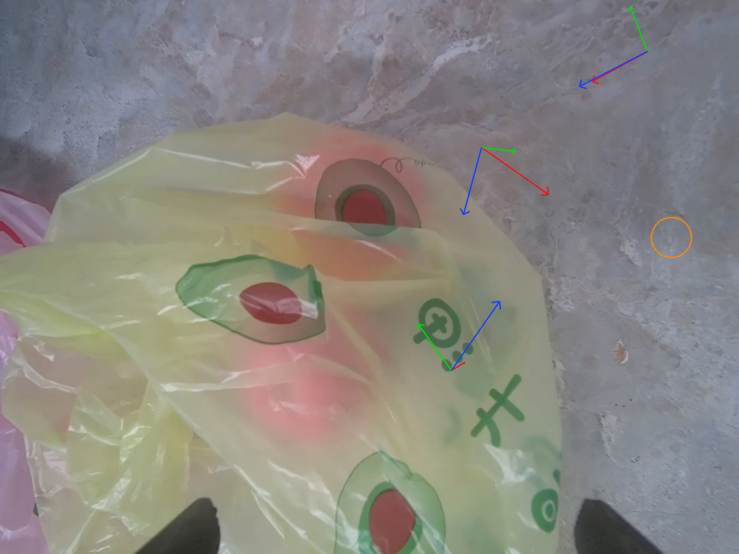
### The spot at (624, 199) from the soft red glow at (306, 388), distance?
Approx. 18.9 centimeters

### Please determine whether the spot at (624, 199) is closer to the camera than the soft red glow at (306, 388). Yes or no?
No

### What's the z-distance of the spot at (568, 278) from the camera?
Approx. 20.0 centimeters

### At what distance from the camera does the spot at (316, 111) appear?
Approx. 25.2 centimeters

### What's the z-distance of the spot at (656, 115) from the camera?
Approx. 19.0 centimeters

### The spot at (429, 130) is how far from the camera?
Approx. 22.8 centimeters

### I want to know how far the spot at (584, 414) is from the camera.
Approx. 19.6 centimeters

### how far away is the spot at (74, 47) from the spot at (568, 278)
Approx. 39.7 centimeters

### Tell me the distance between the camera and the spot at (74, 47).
Approx. 31.9 centimeters

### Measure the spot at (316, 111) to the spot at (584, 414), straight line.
Approx. 23.9 centimeters

